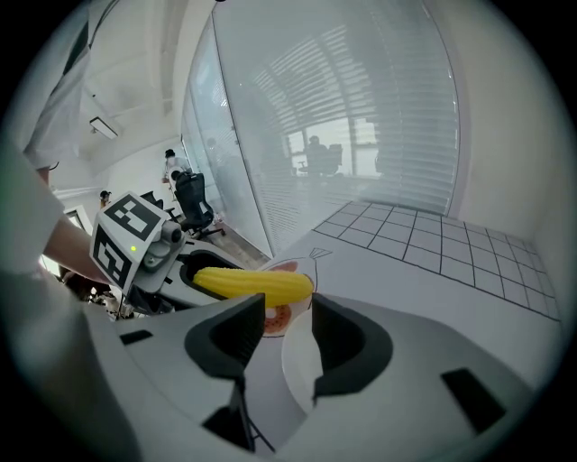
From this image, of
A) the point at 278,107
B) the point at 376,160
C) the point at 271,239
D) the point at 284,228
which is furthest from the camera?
the point at 271,239

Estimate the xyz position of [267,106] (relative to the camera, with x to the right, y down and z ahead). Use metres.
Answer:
(-0.098, -0.586, 0.517)

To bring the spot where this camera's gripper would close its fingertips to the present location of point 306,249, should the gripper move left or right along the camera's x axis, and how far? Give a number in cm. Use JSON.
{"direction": "right", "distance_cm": 4.7}

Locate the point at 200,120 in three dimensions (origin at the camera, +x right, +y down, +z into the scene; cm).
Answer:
(-105.9, -132.2, 121.5)

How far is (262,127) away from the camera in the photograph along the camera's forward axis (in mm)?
612

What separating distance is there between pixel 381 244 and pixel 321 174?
38.3 centimetres

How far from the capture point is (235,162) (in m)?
1.016

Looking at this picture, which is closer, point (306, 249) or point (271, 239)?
point (306, 249)

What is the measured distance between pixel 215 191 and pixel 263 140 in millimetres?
1723

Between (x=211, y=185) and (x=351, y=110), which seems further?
(x=211, y=185)

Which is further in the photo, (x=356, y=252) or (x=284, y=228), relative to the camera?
(x=284, y=228)

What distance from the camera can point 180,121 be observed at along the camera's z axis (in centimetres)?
215.8

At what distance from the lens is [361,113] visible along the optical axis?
0.971ft

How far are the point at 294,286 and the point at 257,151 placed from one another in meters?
0.827

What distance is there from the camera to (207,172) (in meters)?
1.943

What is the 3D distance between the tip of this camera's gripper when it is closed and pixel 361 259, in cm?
17.9

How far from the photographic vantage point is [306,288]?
0.153m

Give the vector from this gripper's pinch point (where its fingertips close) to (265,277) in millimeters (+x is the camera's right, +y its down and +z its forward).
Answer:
(-19, 4, 48)

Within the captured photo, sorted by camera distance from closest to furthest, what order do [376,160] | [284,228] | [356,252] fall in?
[356,252], [376,160], [284,228]

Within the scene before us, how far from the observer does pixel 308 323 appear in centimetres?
14.3

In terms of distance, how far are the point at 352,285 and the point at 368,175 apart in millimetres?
366

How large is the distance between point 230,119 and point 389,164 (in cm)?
102.3

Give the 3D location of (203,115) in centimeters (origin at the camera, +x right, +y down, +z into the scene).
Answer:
(-93.6, -126.6, 109.2)

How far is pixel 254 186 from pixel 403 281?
100.2 centimetres

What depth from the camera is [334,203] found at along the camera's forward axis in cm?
54.3

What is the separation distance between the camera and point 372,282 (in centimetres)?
17.7

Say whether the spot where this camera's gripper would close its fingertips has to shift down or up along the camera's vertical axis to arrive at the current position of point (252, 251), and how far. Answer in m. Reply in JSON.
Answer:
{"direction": "down", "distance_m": 0.226}
